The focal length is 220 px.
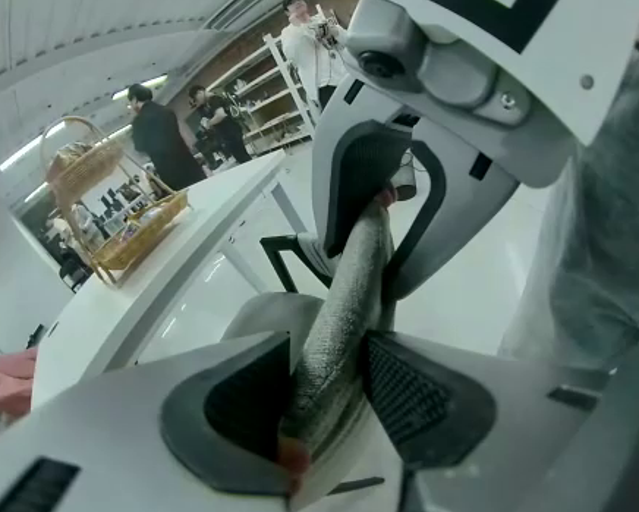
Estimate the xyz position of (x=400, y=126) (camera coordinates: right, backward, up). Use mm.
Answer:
(44, -100, 67)

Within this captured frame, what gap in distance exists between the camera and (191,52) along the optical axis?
9.798 ft

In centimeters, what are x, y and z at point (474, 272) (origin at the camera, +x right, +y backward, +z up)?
(72.3, -92.0, -9.5)

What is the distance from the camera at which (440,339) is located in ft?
2.65

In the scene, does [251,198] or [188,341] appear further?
[188,341]

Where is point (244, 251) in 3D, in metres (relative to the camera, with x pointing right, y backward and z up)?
(-0.654, -1.869, 0.029)

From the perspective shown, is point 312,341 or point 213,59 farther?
point 213,59

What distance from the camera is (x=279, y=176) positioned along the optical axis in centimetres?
58.6

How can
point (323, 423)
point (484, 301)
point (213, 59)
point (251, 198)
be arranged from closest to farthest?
1. point (323, 423)
2. point (251, 198)
3. point (484, 301)
4. point (213, 59)

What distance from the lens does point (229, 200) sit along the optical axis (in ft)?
1.38

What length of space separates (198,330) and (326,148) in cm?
161.5

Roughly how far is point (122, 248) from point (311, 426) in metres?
0.41

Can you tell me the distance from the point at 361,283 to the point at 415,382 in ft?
0.19

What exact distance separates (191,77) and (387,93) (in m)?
6.27

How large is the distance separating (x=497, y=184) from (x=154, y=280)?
40.1 cm

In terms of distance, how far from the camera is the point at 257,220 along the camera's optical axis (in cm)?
218.9

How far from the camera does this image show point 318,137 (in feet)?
0.39

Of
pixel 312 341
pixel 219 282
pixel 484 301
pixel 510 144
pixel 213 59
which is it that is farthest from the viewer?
pixel 213 59

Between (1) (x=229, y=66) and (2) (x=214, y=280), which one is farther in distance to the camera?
(1) (x=229, y=66)

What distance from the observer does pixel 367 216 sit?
0.14 meters

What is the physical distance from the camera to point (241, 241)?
80.11 inches

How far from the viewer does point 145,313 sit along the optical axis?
0.936 feet

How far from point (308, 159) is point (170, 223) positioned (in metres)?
2.82
